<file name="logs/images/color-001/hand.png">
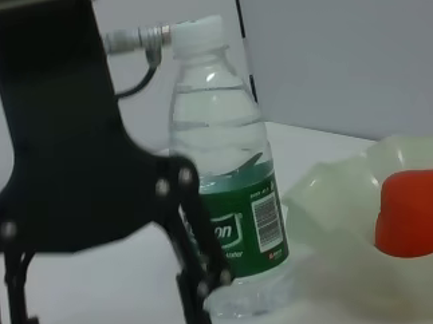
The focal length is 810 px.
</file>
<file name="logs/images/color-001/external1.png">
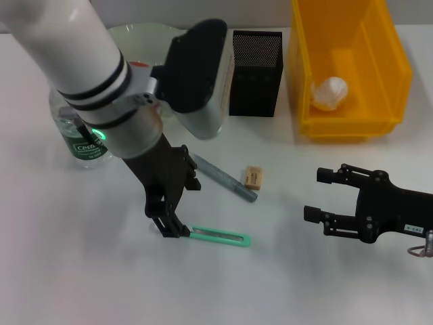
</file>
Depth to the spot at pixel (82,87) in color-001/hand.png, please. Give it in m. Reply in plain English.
The z-distance from the camera to the spot at pixel (82,87) in color-001/hand.png is 0.307 m.
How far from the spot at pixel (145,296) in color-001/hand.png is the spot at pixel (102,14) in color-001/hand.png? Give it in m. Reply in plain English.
The estimated distance from the spot at pixel (145,296) in color-001/hand.png to the spot at pixel (102,14) in color-001/hand.png is 0.448 m.
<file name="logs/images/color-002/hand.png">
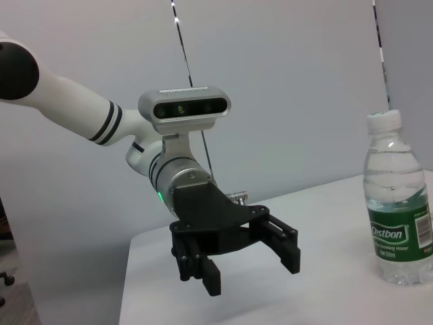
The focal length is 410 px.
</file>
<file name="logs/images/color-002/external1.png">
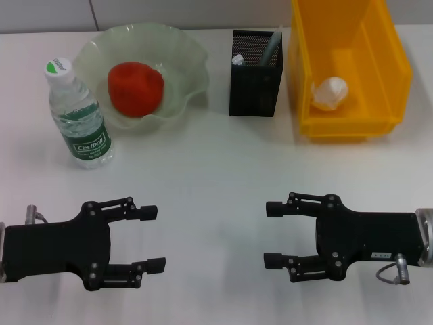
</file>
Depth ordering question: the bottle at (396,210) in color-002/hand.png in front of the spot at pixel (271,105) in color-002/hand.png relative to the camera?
Yes.
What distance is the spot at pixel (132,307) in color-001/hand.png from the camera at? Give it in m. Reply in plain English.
From the lens, the spot at pixel (132,307) in color-001/hand.png is about 0.532 m away.
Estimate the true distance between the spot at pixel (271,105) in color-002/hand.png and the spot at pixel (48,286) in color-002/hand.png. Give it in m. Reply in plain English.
distance from the spot at pixel (271,105) in color-002/hand.png to the spot at pixel (48,286) in color-002/hand.png is roughly 0.589 m
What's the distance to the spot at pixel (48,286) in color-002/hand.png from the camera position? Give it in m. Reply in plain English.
The spot at pixel (48,286) in color-002/hand.png is at a depth of 0.840 m.
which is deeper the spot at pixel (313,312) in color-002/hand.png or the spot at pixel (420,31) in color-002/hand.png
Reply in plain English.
From the camera's viewpoint, the farther of the spot at pixel (313,312) in color-002/hand.png and the spot at pixel (420,31) in color-002/hand.png is the spot at pixel (420,31) in color-002/hand.png.
